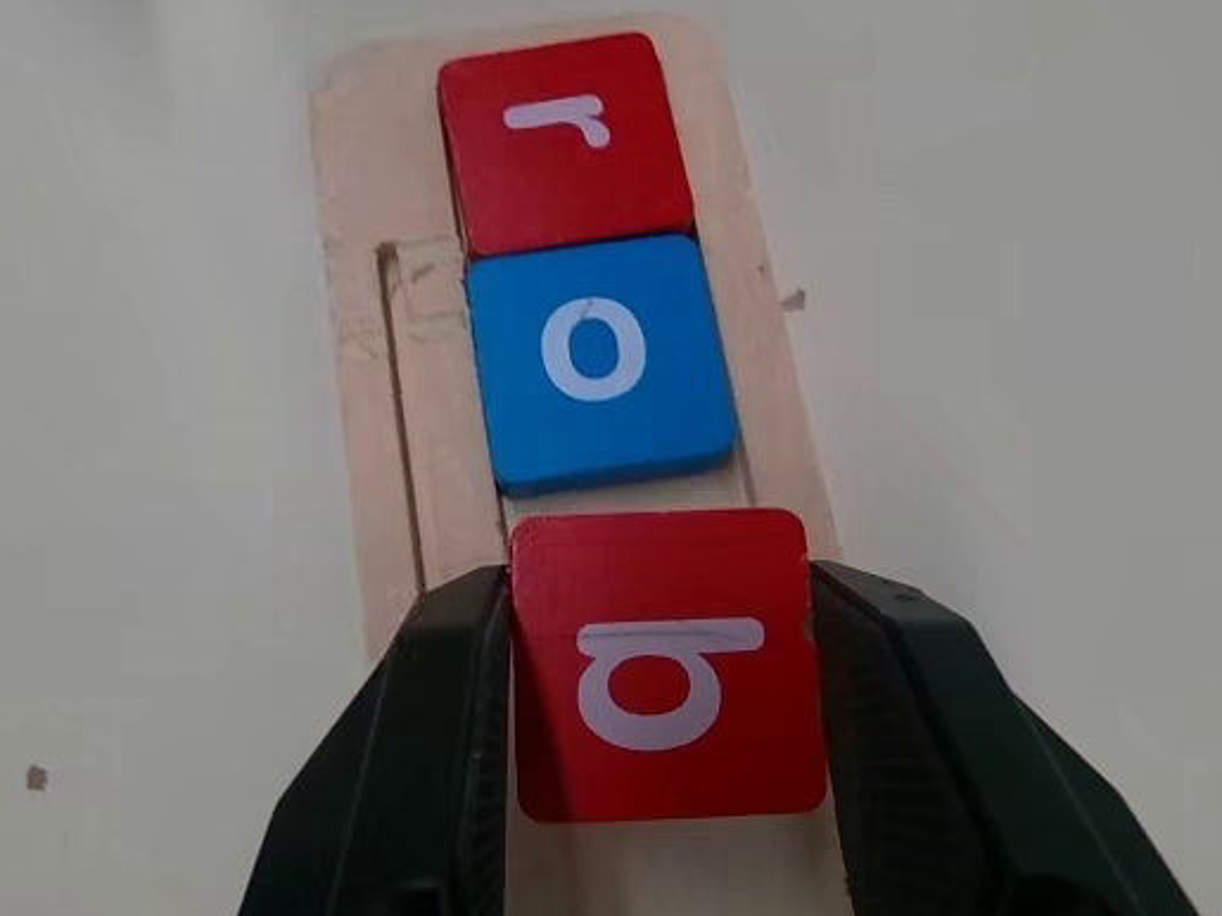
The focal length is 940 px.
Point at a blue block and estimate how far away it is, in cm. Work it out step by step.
Location: (601, 354)
Endpoints: (479, 381), (719, 347)
Size in pixels = sqrt((719 - 479)^2 + (381 - 347)^2) = 242 px
Actual size: about 3.1 cm
Distance from the camera = focal length * actual size / size in pixels = 940 * 3.1 / 242 = 12.0 cm
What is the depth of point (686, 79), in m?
0.138
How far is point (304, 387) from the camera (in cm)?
13.1
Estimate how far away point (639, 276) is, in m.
0.120
